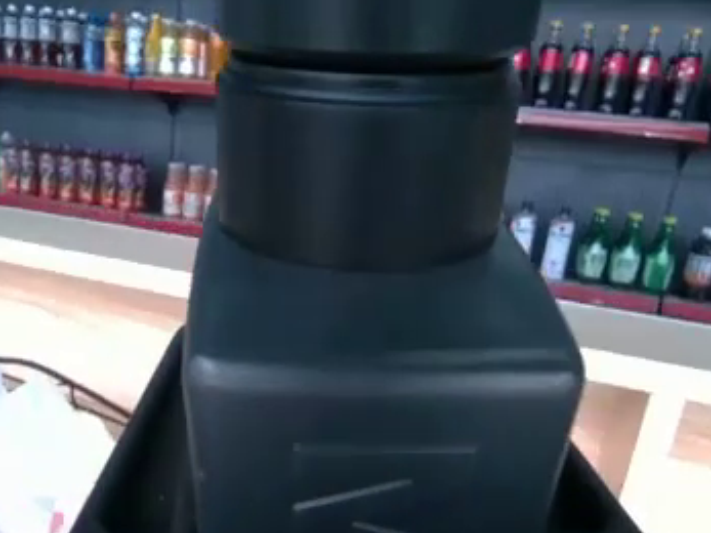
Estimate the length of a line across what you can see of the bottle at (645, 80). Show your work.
True size ~ 17.8 cm
Endpoints: (645, 42), (645, 115)
Size in the image = 115 - 42 = 73 px
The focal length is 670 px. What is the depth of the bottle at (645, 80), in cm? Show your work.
Depth = focal length * true size / size in the image = 670 * 17.8 / 73 = 163.4 cm
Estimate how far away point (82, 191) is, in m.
2.114
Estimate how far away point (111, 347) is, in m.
0.625
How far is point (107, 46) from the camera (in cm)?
199.8
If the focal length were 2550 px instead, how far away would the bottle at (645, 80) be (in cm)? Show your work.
Depth = focal length * true size / size in the image = 2550 * 17.8 / 73 = 621.8 cm
